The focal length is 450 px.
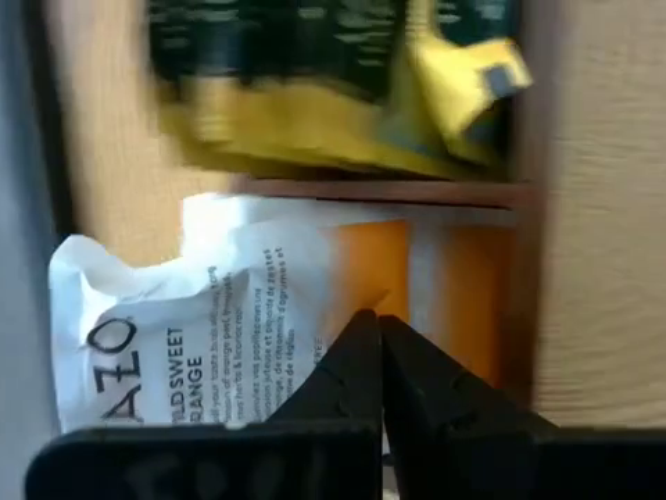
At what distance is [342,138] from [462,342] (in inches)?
2.59

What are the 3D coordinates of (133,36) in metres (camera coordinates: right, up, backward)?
(-0.081, 0.086, -0.183)

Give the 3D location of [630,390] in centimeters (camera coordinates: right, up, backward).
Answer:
(9.1, -4.3, -13.4)

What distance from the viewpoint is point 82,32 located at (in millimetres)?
193

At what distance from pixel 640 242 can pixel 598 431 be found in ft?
0.377

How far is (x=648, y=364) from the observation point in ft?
0.431

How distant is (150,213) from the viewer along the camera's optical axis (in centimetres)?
18.8

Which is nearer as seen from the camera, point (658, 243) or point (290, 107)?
point (290, 107)

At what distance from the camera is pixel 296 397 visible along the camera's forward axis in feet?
0.215

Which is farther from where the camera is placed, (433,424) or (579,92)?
(579,92)

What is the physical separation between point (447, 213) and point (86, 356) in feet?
0.310

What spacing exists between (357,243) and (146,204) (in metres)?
0.114

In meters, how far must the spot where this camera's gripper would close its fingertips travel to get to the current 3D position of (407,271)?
0.019

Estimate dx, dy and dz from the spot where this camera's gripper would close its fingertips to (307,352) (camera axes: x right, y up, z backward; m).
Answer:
(-0.019, -0.005, -0.002)

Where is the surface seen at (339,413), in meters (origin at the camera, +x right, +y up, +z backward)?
(0.001, -0.022, -0.061)

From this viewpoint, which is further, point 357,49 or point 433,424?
point 357,49

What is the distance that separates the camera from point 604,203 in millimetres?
130

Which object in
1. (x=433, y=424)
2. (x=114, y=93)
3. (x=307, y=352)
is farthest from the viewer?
(x=114, y=93)

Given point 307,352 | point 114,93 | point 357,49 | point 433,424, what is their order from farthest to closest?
point 114,93
point 307,352
point 357,49
point 433,424

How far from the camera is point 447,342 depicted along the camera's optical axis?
121 mm

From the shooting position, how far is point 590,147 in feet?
0.426

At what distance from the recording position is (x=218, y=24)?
0.081 metres

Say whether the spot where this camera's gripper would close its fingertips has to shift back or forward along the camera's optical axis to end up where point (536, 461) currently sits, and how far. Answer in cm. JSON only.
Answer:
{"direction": "back", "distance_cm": 7.2}

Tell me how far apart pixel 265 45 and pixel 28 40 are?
0.182 m

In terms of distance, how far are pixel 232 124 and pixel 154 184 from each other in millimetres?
112

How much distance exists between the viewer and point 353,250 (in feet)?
0.367

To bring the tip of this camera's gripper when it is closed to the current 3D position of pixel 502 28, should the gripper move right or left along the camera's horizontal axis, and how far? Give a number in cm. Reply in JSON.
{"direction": "right", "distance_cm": 2.1}
